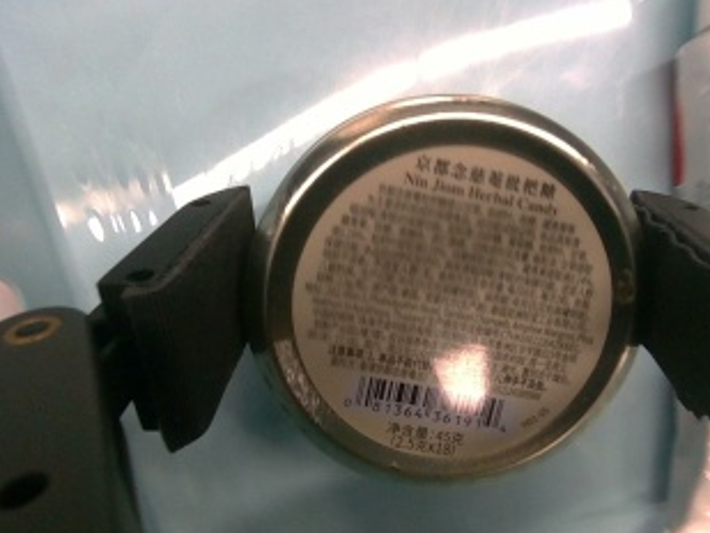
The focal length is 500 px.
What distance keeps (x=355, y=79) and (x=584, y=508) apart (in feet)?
0.36

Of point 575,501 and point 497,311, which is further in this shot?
point 575,501

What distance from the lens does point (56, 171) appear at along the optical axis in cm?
10.9

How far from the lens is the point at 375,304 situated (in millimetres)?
73

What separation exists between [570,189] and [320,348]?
0.142ft

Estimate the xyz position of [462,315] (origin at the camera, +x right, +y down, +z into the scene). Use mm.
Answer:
(16, 7, 73)

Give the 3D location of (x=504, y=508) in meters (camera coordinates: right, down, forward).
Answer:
(0.035, 0.056, 0.112)

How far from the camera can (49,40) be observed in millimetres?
107

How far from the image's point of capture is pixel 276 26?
0.11 meters

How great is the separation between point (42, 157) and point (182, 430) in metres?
0.07

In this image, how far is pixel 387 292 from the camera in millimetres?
73

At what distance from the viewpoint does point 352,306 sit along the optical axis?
0.239 ft

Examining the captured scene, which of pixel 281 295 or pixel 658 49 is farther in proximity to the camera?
pixel 658 49

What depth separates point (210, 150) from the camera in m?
0.11

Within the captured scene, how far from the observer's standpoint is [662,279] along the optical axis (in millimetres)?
72

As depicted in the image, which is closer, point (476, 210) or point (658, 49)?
point (476, 210)

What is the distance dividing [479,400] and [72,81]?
102 mm

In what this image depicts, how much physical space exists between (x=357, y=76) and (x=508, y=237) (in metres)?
0.06

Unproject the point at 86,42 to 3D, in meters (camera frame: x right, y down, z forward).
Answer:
(-0.055, -0.046, 0.108)

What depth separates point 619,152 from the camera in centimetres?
10.7

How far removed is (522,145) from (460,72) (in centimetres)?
4.6
